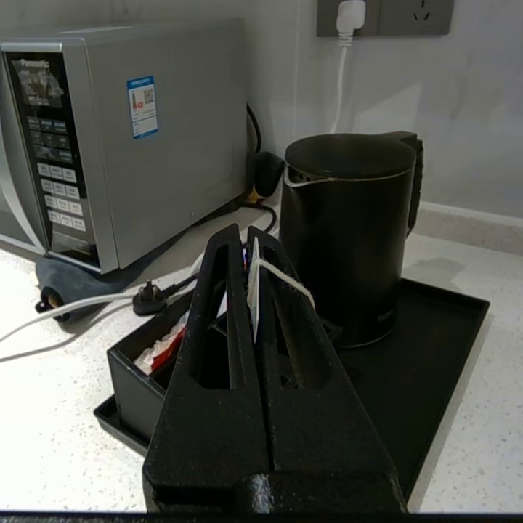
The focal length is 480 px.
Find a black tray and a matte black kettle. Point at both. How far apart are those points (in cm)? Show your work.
Black tray: pixel (403, 371), depth ~ 43.5 cm
Matte black kettle: pixel (351, 193), depth ~ 39.6 cm
Offset across the image ~ 16.8 cm
Depth offset = 43.5 - 39.6 = 3.9 cm
Total distance = sqrt(offset across the image**2 + depth offset**2) = sqrt(16.8**2 + 3.9**2) = 17.2 cm
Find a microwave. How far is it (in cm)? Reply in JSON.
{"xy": [80, 120], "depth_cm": 47.9}
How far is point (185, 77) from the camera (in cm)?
58.9
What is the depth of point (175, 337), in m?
0.367
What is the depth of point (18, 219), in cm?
58.6
